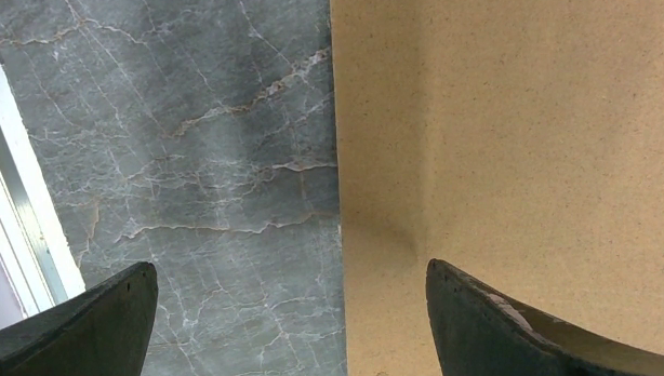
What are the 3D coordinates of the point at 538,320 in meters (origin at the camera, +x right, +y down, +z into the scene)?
(0.041, 0.027, 0.096)

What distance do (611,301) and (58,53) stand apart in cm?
20.1

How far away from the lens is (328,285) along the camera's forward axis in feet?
0.56

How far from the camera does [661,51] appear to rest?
5.23 inches

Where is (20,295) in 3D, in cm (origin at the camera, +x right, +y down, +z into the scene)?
(-17.3, 5.9, 24.2)

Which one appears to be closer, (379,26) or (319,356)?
(379,26)

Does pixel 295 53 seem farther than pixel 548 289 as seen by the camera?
No

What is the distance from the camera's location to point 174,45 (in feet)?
0.47

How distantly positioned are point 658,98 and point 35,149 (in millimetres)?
197

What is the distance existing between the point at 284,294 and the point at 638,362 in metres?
0.12

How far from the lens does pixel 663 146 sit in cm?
14.2

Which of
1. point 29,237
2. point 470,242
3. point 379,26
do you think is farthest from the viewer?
point 29,237

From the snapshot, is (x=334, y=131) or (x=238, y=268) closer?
(x=334, y=131)

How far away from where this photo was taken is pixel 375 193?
0.504 ft

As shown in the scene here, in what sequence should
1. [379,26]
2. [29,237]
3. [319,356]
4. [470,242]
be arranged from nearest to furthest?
[379,26], [470,242], [319,356], [29,237]

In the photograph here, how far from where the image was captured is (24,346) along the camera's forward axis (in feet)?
0.25

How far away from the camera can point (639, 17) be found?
0.427 feet

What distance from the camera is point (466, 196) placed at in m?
0.15

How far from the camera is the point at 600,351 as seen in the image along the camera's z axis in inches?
3.10

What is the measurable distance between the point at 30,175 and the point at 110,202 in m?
0.04

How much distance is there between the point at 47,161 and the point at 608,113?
0.18 metres

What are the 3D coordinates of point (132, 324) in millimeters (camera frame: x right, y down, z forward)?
(-54, 37, 119)

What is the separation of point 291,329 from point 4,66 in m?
0.14
